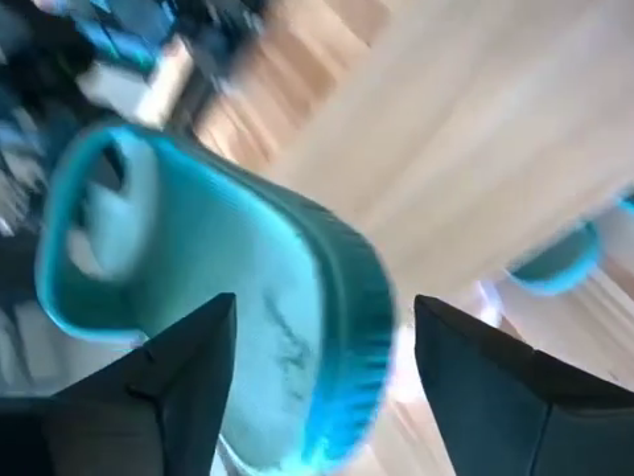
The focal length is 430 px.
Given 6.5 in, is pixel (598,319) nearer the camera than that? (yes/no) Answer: no
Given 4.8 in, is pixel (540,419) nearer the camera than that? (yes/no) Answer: yes
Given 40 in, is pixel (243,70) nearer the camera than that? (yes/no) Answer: yes
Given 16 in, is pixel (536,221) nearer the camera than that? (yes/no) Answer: yes
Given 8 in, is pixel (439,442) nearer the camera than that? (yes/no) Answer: no
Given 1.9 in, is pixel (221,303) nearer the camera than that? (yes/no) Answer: no
